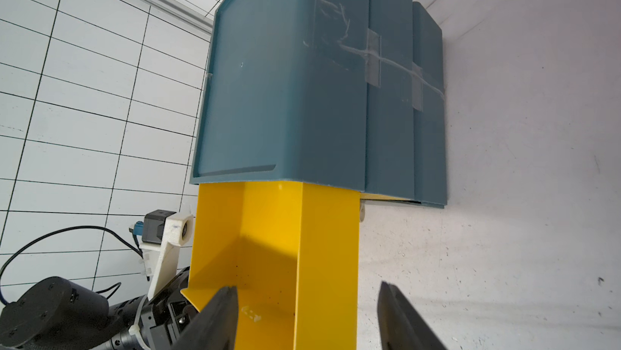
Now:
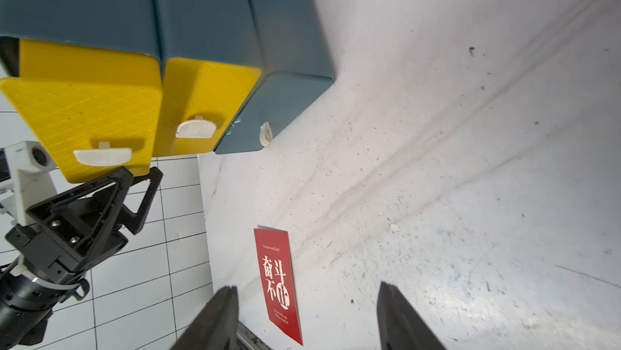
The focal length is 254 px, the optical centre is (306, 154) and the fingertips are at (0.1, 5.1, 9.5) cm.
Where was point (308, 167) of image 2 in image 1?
[382, 251]
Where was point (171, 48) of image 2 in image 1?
[372, 186]
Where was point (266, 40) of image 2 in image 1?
[419, 172]
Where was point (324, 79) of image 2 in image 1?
[439, 207]
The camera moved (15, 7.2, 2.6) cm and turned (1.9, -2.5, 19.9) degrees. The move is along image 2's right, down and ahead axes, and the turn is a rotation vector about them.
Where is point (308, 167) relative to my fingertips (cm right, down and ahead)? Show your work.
In image 1: (382, 251)
Lens distortion: small
Corrected for the turn = (382, 251) rotated by (-1.9, 2.5, -19.9) degrees = (426, 228)
Disparity in x = 426 - 308 = 118 px
Pixels from centre = 426 - 306 = 120 px
Depth = (focal length * move right - pixels from centre * move ahead) / disparity = (254 * 15 - 120 * 2.6) / 118 = (3810 - 312) / 118 = 3498 / 118 = 29.6 cm
Right of the camera = (x - centre x) * depth / focal length = (308 - 306) * 29.6 / 254 = 0.2 cm
Down from the camera = (y - centre y) * depth / focal length = (167 - 154) * 29.6 / 254 = 1.5 cm
Offset = (right, down, depth) - fingertips = (0.2, 1.5, 29.6) - (0.1, 5.1, 9.5) = (0.1, -3.6, 20.1) cm
Between the fingers? no
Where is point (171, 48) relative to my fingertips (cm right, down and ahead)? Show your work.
In image 1: (372, 186)
Lens distortion: small
Corrected for the turn = (372, 186) rotated by (-1.9, 2.5, -19.9) degrees = (393, 168)
Disparity in x = 393 - 171 = 222 px
Pixels from centre = 393 - 306 = 87 px
Depth = (focal length * move right - pixels from centre * move ahead) / disparity = (254 * 15 - 87 * 2.6) / 222 = (3810 - 226.2) / 222 = 3583.8 / 222 = 16.1 cm
Right of the camera ~ -8.5 cm
Down from the camera ~ -6.3 cm
Offset = (right, down, depth) - fingertips = (-8.5, -6.3, 16.1) - (0.1, 5.1, 9.5) = (-8.6, -11.4, 6.6) cm
Between the fingers? no
